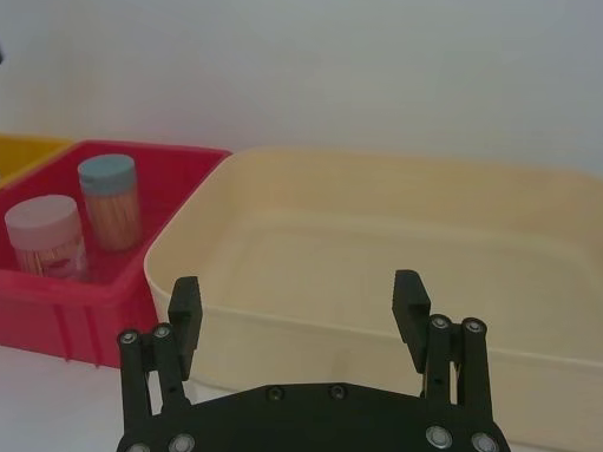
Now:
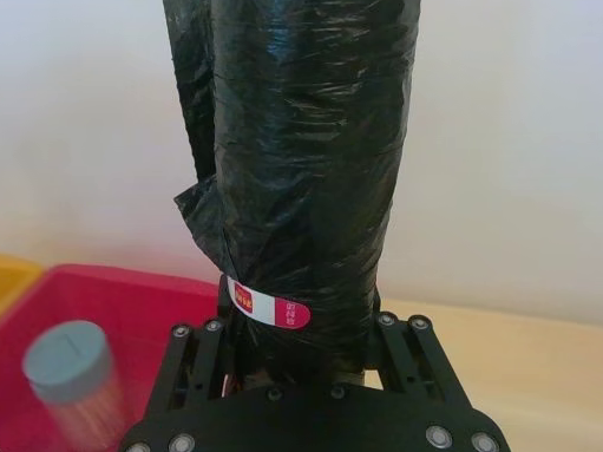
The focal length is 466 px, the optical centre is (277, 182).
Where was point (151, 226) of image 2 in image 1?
[154, 124]
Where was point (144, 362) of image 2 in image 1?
[151, 208]
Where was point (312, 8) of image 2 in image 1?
moved
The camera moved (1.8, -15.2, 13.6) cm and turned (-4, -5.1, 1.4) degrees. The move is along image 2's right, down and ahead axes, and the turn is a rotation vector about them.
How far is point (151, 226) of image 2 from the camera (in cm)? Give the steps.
Match in image 1: (154, 124)
Lens distortion: small
Corrected for the turn = (154, 124) rotated by (4, 5.1, -1.4) degrees = (195, 95)
Parallax in y = 95 − 226 = -131 px
Pixels from centre = 95 − 182 = -87 px
Depth = (focal length × move down − pixels from centre × move ahead) ÷ parallax = (466 × (-15.2) − (-87) × 13.6) ÷ (-131) = (-7083.2 − (-1183.2)) ÷ (-131) = -5900 ÷ (-131) = 45.0 cm
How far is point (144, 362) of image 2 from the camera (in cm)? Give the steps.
Match in image 1: (151, 208)
Lens distortion: small
Corrected for the turn = (151, 208) rotated by (4, 5.1, -1.4) degrees = (195, 178)
Parallax in y = 178 − 362 = -184 px
Pixels from centre = 178 − 182 = -4 px
Depth = (focal length × move down − pixels from centre × move ahead) ÷ parallax = (466 × (-15.2) − (-4) × 13.6) ÷ (-184) = (-7083.2 − (-54.4)) ÷ (-184) = -7028.8 ÷ (-184) = 38.2 cm
